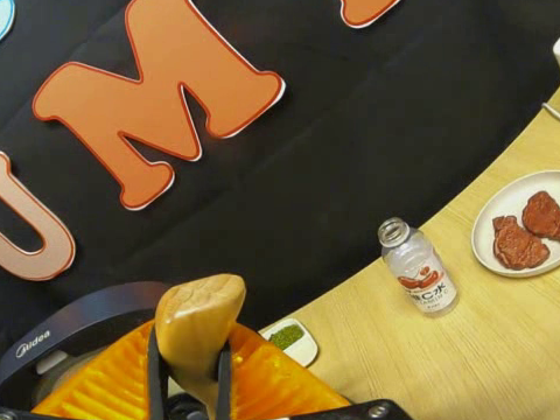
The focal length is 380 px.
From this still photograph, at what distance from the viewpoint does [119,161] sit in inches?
23.64

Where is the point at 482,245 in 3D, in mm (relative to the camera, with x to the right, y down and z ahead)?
(330, 76, 538)

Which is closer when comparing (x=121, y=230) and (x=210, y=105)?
(x=210, y=105)

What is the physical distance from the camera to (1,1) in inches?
17.30

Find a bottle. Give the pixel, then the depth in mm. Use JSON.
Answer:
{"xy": [420, 268], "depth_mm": 459}

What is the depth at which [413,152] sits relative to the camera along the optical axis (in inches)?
26.51

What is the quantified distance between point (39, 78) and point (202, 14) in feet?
1.055

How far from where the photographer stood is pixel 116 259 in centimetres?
69.4

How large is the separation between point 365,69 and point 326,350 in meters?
0.552

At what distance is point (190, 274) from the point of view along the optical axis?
0.726 meters

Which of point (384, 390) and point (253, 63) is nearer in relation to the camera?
point (384, 390)

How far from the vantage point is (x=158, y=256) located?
0.699 m

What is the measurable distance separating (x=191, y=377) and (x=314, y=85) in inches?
22.48

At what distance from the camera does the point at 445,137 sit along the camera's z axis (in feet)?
2.199

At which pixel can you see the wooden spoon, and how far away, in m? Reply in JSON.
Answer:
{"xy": [198, 333], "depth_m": 0.113}

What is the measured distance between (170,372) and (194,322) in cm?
2.8

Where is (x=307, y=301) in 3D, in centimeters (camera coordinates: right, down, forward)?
(6.6, 22.4, 78.9)

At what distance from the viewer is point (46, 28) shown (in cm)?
48.1

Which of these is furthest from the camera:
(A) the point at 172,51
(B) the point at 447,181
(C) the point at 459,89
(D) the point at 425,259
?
(B) the point at 447,181
